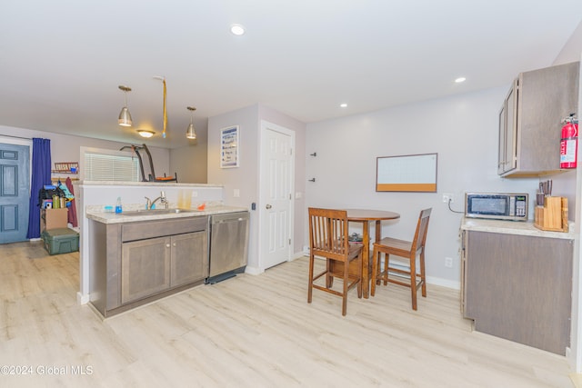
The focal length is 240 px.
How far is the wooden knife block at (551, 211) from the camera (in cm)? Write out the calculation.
Edge pixels: (551, 195), (551, 231)
Actual size ≈ 25.7 cm
Size in pixels = 231 - 195 = 36 px
Depth = focal length × actual size / size in pixels = 240 × 25.7 / 36 = 171.3 cm
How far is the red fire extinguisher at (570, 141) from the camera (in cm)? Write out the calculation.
Edge pixels: (570, 114), (568, 169)
Actual size ≈ 37.3 cm
Size in pixels = √((570 - 568)² + (169 - 114)²) = 55 px
Depth = focal length × actual size / size in pixels = 240 × 37.3 / 55 = 162.8 cm
